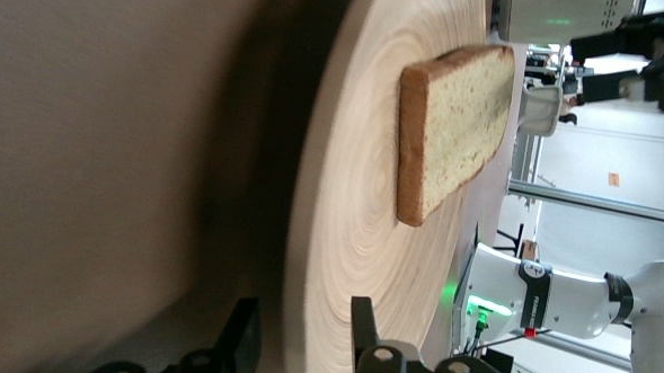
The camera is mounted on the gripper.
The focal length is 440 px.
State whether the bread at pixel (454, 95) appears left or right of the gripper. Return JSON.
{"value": "right"}
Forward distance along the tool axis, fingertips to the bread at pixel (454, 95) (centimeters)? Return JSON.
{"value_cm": 14.0}
